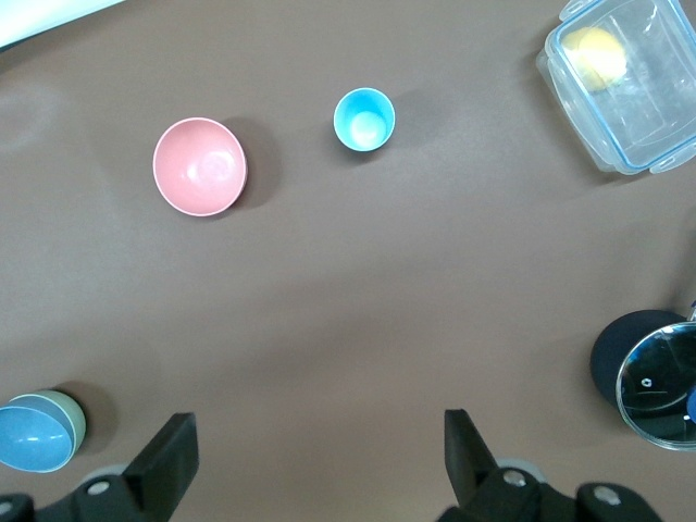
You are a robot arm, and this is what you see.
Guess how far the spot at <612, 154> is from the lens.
0.52 m.
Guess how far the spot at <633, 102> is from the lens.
0.53 m.
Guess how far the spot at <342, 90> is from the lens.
0.60 m.
